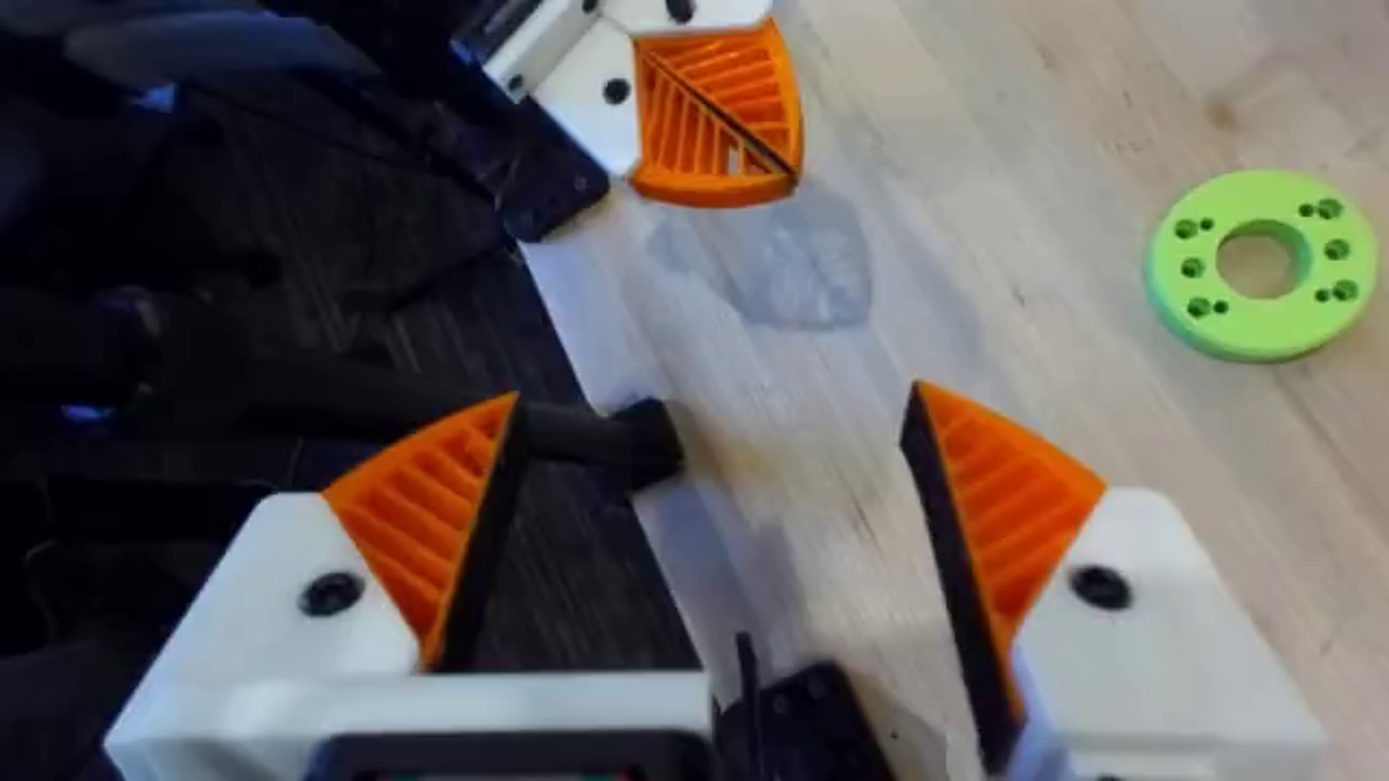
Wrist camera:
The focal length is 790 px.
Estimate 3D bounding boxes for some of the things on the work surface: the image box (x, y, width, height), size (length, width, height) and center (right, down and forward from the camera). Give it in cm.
green plastic ring: [1146, 171, 232, 191], [8.8, 8.6, 2.0], [26.0, -5.5, 36.5] cm

